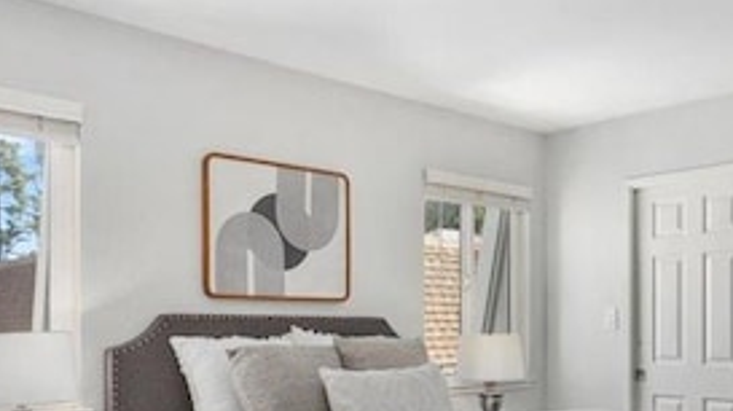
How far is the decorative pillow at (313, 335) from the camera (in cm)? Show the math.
Edges: (285, 333), (334, 344)
Actual span: about 21.6 cm
Apparent span = sqrt((334 - 285)^2 + (344 - 333)^2) = 50 px
Focal length: about 860 px
Depth = focal length * actual span / apparent span = 860 * 21.6 / 50 = 371.5 cm
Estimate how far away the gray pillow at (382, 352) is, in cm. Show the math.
Edges: (338, 354), (427, 350)
Actual span: about 38.6 cm
Apparent span = sqrt((427 - 338)^2 + (354 - 350)^2) = 89 px
Depth = focal length * actual span / apparent span = 860 * 38.6 / 89 = 373.0 cm
